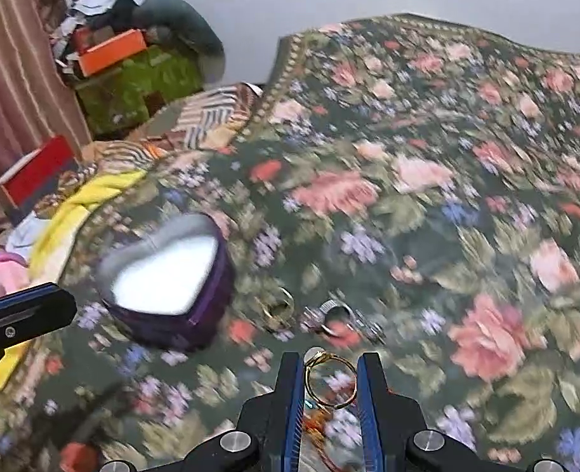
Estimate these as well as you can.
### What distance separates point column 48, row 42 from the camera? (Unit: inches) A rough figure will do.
57 in.

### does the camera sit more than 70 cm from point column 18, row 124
Yes.

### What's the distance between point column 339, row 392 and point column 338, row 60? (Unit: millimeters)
622 mm.

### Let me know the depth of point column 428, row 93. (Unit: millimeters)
587 mm.

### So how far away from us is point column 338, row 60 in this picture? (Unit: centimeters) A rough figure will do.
67 cm.

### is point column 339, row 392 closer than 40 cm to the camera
Yes.

